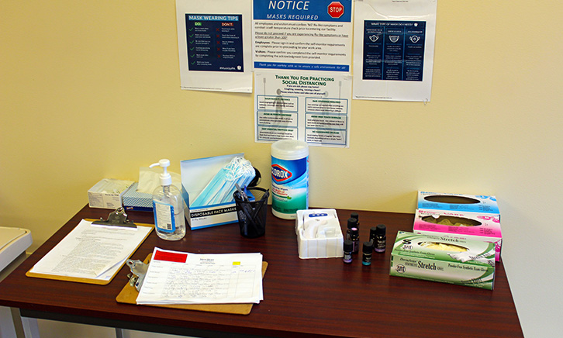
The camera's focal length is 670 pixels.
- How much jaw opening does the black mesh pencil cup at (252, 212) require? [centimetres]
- 7.3cm
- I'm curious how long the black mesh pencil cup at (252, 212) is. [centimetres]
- 12.2cm
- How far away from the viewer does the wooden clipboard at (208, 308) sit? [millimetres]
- 1411mm
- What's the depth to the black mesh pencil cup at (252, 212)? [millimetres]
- 1619mm
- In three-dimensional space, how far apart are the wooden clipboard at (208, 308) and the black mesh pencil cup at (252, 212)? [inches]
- 11.5in
